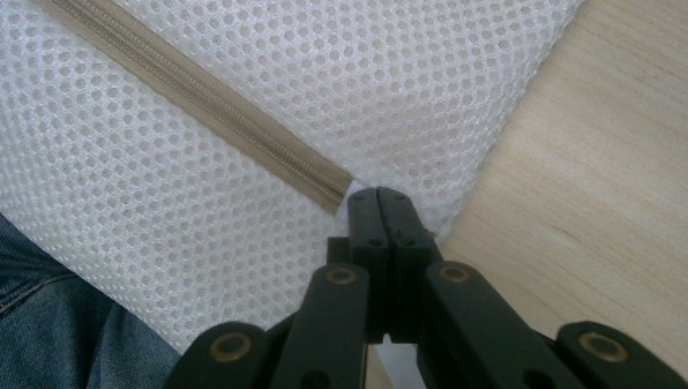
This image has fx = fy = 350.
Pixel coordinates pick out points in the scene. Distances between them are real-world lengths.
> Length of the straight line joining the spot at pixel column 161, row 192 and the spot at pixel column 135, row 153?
~16 mm
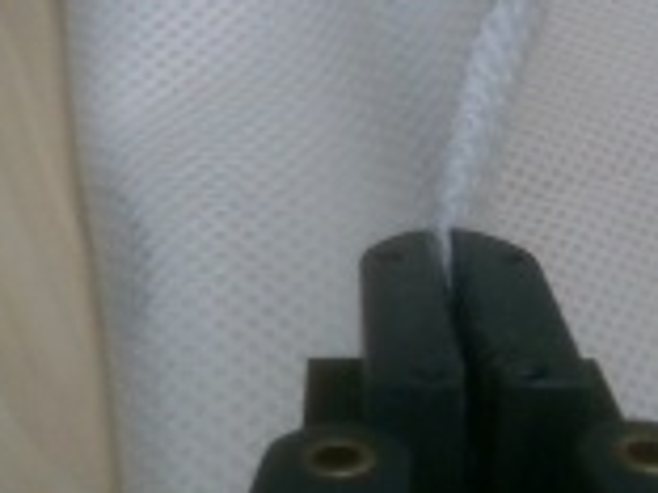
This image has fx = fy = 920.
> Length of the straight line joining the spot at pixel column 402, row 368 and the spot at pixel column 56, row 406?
~138 mm
